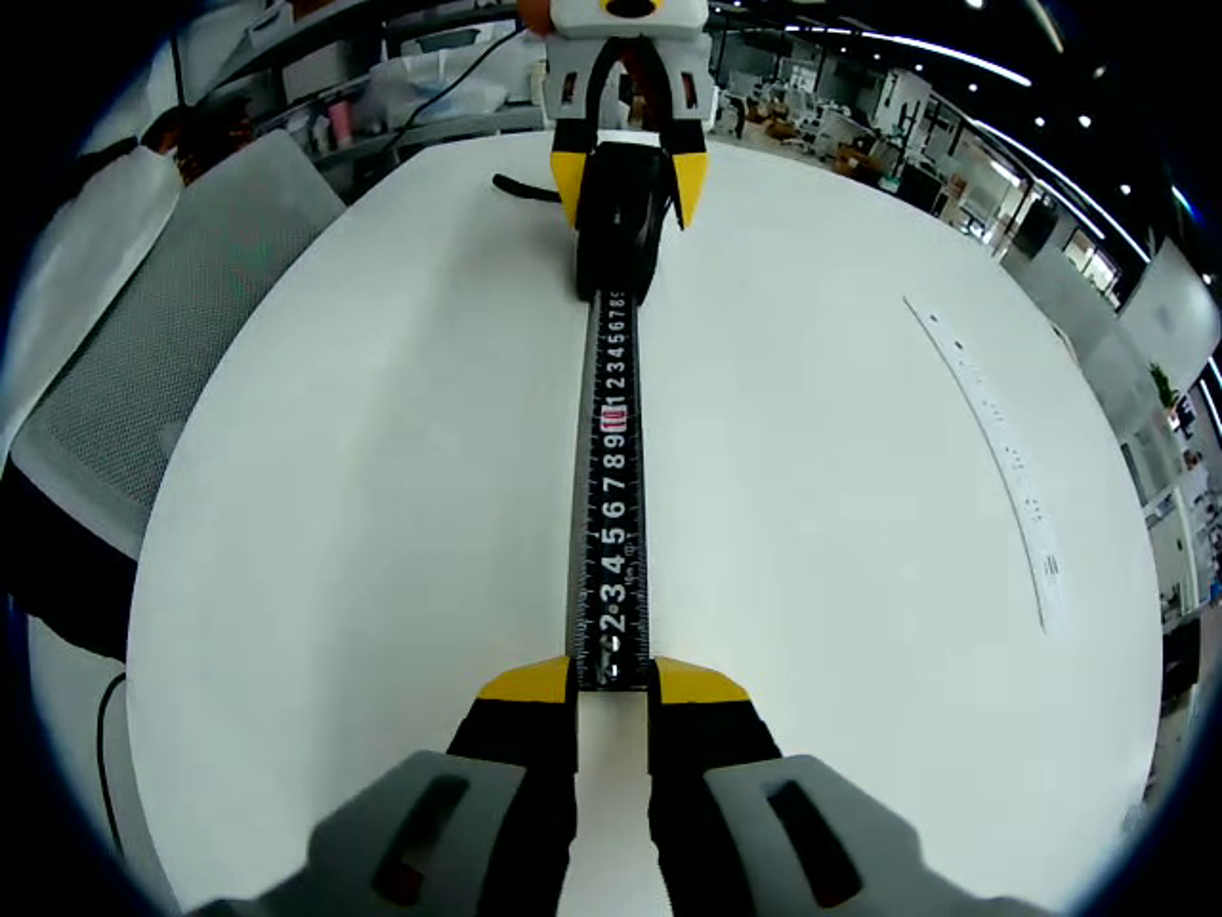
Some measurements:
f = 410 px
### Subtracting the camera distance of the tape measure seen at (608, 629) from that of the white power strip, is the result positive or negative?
Positive.

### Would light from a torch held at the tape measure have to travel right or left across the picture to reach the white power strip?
Right.

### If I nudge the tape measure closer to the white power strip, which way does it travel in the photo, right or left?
Right.

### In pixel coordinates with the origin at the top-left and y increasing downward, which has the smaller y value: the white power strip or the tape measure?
The white power strip.

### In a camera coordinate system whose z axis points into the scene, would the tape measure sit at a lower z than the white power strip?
Yes.

